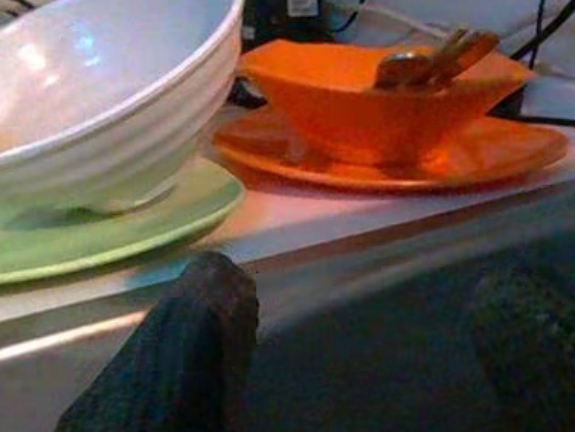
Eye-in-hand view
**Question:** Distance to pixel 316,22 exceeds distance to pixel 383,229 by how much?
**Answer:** 39.0 cm

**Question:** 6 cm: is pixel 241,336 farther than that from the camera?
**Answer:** Yep

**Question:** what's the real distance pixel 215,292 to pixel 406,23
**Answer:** 56.5 cm

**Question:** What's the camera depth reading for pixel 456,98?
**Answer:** 31.9 cm

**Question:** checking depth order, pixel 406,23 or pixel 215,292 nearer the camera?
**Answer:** Pixel 215,292

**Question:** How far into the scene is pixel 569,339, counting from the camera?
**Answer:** 7.3 cm

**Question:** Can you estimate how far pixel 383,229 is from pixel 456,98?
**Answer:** 8.6 cm

